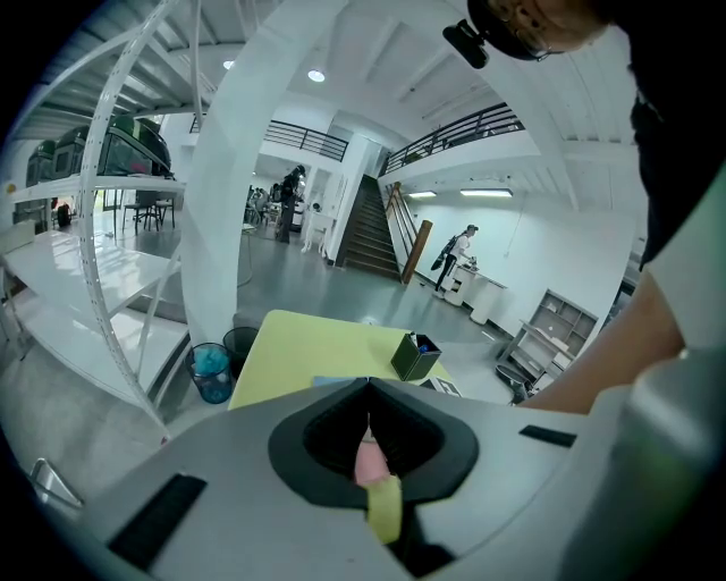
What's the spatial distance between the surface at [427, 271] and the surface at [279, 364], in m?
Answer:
Around 4.31 metres
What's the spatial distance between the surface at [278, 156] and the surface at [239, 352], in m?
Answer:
Around 6.01 metres
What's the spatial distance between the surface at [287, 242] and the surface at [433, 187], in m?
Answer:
Around 3.80 metres
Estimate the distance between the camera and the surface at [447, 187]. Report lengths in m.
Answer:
Around 3.59 metres
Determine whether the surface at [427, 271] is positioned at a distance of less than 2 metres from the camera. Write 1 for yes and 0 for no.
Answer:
0
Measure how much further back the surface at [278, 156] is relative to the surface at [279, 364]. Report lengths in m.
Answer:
Around 3.79 metres
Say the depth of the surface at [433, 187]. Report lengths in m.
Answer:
Around 3.89 metres
